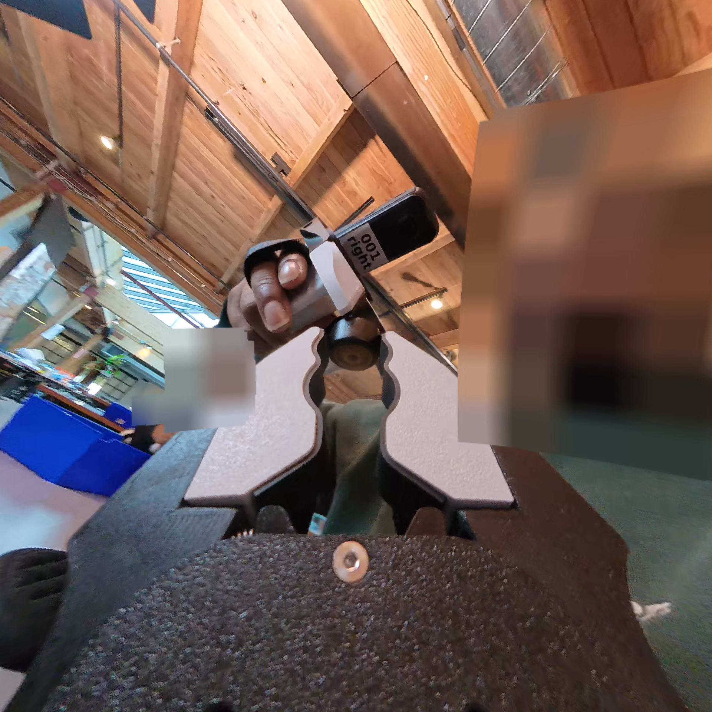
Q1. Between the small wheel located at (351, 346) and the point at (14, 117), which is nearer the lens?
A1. the small wheel located at (351, 346)

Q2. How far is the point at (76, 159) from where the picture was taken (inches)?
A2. 163.6 in

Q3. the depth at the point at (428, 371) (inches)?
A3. 4.0 in

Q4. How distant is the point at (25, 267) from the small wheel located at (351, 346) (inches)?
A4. 51.1 in

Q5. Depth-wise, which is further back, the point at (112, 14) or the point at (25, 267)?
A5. the point at (112, 14)

